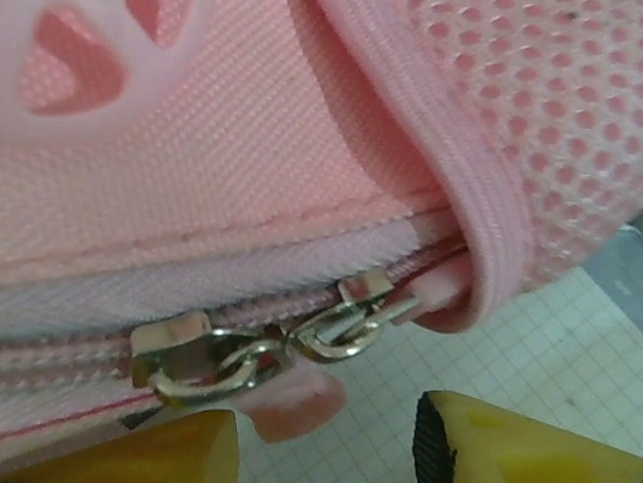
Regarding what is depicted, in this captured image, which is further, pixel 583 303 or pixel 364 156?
pixel 583 303

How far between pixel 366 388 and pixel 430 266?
0.197ft

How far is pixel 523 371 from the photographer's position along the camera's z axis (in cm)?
11.9

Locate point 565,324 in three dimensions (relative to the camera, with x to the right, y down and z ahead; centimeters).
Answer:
(5.3, 1.8, 12.1)

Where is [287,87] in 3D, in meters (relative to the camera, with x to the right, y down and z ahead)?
(-0.004, -0.019, 0.065)

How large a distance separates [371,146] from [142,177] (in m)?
0.027

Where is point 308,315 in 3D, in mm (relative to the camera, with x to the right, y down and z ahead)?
(-2, 9, 71)

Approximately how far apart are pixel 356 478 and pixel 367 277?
2.66 inches

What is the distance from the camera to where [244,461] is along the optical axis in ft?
0.407

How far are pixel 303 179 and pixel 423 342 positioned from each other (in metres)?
0.070

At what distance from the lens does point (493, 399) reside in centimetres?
11.7

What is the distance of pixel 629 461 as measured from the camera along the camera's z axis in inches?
2.70

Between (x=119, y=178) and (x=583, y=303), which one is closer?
(x=119, y=178)

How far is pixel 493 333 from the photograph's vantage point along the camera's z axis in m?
0.122

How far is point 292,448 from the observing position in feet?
0.404

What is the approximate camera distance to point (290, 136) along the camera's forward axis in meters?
0.066

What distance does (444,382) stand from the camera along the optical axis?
12.0cm

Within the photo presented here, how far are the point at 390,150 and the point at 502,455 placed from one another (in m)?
0.042

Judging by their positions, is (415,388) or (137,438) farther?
(415,388)

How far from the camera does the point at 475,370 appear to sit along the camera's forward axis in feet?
0.394
